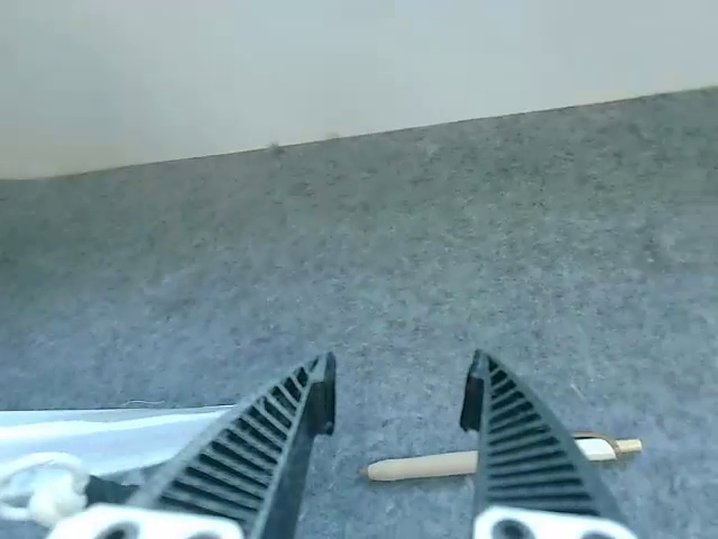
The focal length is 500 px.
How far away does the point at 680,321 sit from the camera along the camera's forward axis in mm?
288

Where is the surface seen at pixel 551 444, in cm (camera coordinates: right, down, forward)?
(3.3, 3.2, 9.5)

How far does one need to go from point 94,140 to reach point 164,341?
280mm

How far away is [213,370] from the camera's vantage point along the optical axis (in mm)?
361

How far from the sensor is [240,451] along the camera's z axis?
0.301 feet

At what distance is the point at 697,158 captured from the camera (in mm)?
353

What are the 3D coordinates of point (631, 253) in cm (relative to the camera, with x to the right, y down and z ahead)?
(16.5, -1.1, 32.4)

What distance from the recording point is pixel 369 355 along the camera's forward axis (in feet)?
1.09

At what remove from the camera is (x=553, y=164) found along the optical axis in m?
0.39

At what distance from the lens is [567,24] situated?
1.217ft

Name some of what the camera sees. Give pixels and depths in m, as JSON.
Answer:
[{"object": "pale wall", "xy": [337, 66], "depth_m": 0.426}, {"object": "pen", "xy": [438, 465], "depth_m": 0.271}]

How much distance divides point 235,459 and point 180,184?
47.3 cm

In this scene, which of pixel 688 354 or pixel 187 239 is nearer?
pixel 688 354

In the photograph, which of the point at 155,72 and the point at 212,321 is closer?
the point at 212,321

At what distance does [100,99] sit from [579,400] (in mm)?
495

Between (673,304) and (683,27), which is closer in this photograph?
(673,304)

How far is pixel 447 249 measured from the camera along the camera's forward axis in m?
0.37

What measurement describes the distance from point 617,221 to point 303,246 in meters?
0.23
